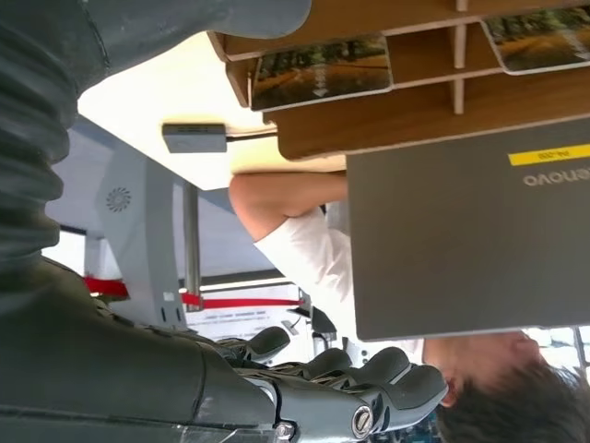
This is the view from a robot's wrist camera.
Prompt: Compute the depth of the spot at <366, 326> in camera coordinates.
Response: 32.4 centimetres.

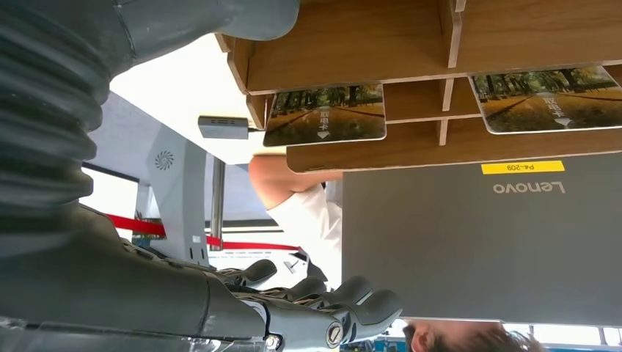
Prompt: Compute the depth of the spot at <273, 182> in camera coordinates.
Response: 62.7 centimetres.

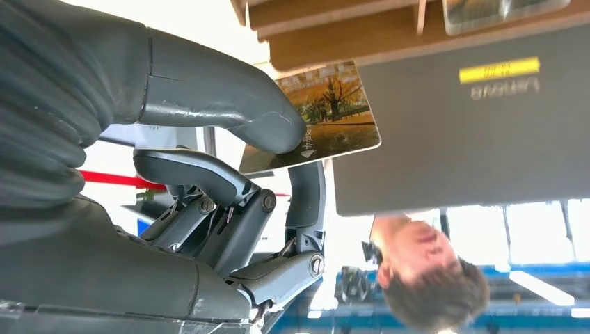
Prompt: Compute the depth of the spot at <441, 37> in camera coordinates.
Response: 19.6 centimetres.

